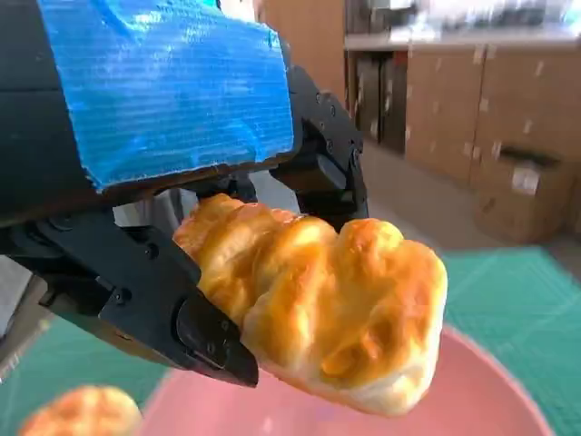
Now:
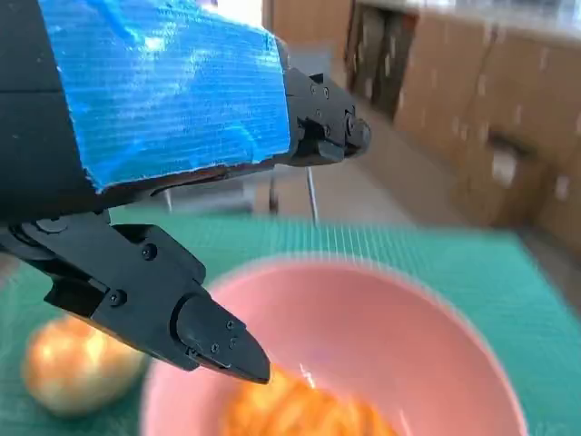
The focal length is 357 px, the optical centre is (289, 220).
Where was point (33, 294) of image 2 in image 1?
[32, 377]
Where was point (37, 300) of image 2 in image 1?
[36, 382]
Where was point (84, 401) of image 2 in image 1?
out of view
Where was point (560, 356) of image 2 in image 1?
out of view
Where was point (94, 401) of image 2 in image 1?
out of view
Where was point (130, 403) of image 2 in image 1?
out of view
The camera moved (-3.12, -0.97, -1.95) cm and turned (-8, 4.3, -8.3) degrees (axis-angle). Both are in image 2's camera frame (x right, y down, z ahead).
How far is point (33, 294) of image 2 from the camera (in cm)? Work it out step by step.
In image 1: (32, 377)
Lens distortion: small
With the camera's turn undone = (32, 377) rotated by (8, -4.3, 8.3) degrees = (-15, 288)
Parallax in x = -15 - 33 = -48 px
Pixels from centre = -15 - 289 = -304 px
Depth = (focal length * move right - pixels from centre * move ahead) / parallax = (357 * (-3.12) - (-304) * (-1.95)) / (-48) = (-1113.84 - 592.8) / (-48) = -1706.64 / (-48) = 35.6 cm
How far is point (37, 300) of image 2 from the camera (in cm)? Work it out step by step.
In image 1: (36, 382)
Lens distortion: small
With the camera's turn undone = (36, 382) rotated by (8, -4.3, 8.3) degrees = (-11, 293)
Parallax in x = -11 - 37 = -48 px
Pixels from centre = -11 - 289 = -300 px
Depth = (focal length * move right - pixels from centre * move ahead) / parallax = (357 * (-3.12) - (-300) * (-1.95)) / (-48) = (-1113.84 - 585) / (-48) = -1698.84 / (-48) = 35.4 cm
